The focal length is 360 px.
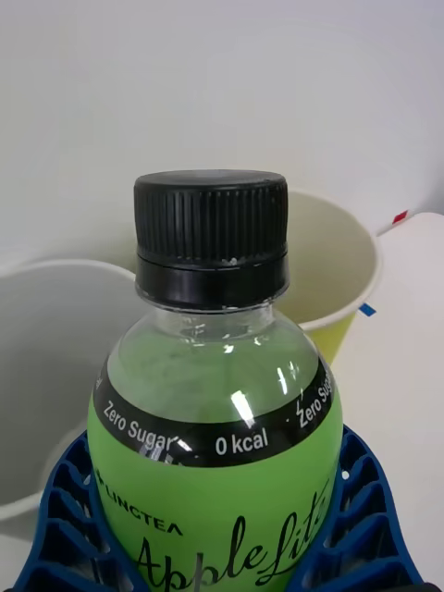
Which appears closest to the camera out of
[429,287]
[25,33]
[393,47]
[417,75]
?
[25,33]

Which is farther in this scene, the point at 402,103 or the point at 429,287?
the point at 429,287

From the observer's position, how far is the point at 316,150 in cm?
46.7

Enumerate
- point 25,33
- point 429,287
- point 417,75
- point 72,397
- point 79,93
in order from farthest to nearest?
point 429,287 > point 417,75 > point 72,397 > point 79,93 > point 25,33

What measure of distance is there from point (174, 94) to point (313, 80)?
0.566ft

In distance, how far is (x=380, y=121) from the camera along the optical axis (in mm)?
506

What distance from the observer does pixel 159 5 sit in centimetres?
29.1

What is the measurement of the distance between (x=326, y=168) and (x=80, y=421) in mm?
443

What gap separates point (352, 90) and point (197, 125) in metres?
0.222

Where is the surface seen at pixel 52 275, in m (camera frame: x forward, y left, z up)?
(0.303, 0.141, 0.019)

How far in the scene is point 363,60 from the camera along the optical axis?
0.428 meters

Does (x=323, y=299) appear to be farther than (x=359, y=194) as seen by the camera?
No

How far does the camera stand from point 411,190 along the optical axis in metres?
0.669

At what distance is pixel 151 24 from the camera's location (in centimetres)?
29.4

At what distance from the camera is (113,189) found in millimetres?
347

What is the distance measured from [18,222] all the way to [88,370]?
0.502ft

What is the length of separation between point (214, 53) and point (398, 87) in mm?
296

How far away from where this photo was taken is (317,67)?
39.7cm

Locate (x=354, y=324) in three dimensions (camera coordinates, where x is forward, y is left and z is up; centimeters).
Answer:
(55.0, -20.3, -4.0)

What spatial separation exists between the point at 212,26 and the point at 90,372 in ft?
1.120

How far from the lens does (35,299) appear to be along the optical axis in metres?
0.309

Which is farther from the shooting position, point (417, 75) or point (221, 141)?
point (417, 75)

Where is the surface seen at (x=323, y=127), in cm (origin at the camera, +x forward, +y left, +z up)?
(45.1, -12.8, 21.3)
